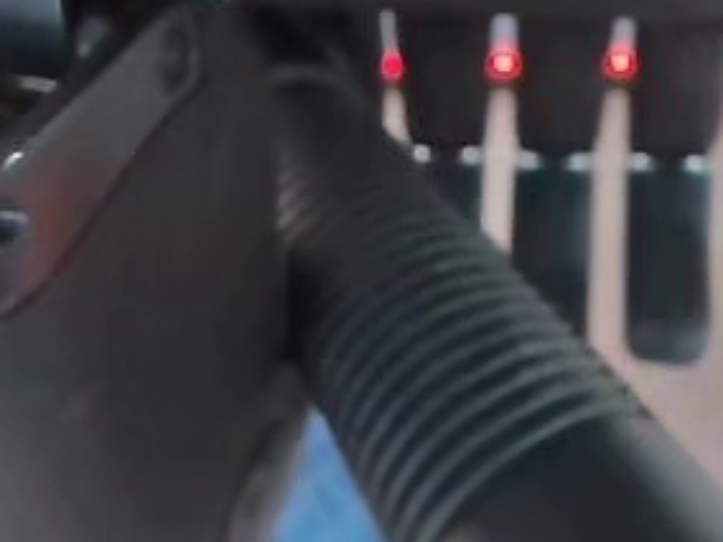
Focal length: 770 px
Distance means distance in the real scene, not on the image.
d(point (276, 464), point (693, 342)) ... 7 cm.
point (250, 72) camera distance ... 7 cm.
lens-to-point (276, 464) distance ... 8 cm.
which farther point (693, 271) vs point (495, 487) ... Point (693, 271).
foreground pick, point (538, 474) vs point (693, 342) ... Point (538, 474).
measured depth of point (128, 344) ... 6 cm.
